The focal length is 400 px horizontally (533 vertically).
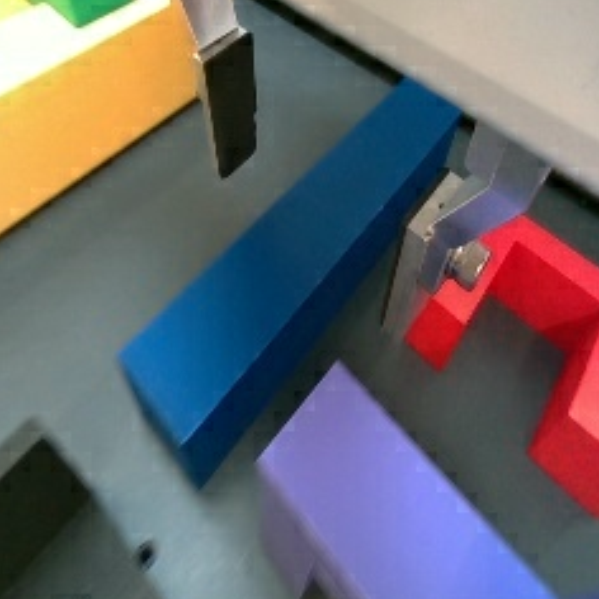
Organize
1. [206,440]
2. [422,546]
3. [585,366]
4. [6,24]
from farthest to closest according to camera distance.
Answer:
[6,24] > [585,366] > [206,440] > [422,546]

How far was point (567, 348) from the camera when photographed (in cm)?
19.6

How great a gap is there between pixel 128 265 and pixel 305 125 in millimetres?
137

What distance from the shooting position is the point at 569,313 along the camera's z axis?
0.614ft

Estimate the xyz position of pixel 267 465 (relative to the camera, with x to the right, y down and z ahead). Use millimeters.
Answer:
(-8, 30, 93)

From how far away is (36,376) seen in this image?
0.172 m

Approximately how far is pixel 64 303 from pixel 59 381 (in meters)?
0.034

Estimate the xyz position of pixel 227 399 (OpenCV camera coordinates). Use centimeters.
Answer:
(-2.5, 2.6, 13.7)

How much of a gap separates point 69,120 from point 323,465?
0.659 ft

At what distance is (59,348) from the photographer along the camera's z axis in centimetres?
17.9

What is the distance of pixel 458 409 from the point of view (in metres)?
0.179

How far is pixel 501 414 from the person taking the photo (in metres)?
0.179

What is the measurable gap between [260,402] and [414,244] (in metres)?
0.082

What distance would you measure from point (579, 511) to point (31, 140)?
283 millimetres

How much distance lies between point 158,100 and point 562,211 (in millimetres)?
256

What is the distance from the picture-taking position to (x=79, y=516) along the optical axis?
0.463ft

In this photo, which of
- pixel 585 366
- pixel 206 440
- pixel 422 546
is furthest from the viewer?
pixel 585 366

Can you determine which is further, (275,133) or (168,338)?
(275,133)

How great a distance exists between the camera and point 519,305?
204 millimetres

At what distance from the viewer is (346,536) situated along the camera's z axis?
0.087 meters

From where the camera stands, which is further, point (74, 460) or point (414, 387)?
point (414, 387)

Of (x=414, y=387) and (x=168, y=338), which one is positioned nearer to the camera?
(x=168, y=338)

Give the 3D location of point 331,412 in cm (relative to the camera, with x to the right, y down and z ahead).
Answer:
(0.8, 2.2, 10.1)
